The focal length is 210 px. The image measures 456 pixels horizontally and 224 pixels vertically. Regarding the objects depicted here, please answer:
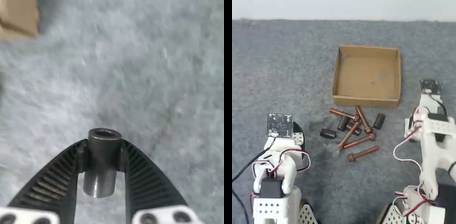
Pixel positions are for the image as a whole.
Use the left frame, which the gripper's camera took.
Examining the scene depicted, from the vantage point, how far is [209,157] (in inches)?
5.44

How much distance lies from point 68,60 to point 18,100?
0.133 feet

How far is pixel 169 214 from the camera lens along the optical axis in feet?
0.245

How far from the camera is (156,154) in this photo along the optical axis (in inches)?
5.45

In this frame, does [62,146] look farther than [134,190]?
Yes

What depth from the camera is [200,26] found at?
0.121 m

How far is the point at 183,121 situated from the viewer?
13.3cm

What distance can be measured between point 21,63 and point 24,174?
0.073 m

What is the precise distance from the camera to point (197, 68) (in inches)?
4.97

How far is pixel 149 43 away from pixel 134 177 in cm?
7.6

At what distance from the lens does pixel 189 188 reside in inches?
5.63

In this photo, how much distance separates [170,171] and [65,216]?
0.086 m

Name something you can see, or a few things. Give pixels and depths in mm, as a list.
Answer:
- black sleeve [100,179]: 115 mm

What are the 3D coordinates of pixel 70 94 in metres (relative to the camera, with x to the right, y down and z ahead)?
(-0.026, -0.011, 0.131)

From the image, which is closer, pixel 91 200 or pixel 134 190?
pixel 134 190

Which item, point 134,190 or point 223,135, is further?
point 223,135

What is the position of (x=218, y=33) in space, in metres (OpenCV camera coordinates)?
(0.061, -0.045, 0.122)

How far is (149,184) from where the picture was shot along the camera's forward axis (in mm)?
91
